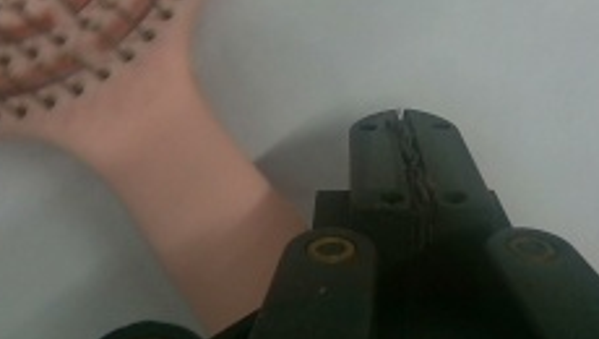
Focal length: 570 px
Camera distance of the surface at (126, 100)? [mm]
Depth: 87 millimetres.
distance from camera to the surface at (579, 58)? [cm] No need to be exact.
Approximately 12 centimetres.
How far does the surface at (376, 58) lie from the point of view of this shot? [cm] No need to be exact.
Maybe 12 centimetres.
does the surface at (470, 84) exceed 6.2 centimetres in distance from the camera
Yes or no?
Yes.
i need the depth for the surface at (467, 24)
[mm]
It's roughly 119 millimetres from the lens.
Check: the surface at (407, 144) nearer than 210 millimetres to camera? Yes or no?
Yes.
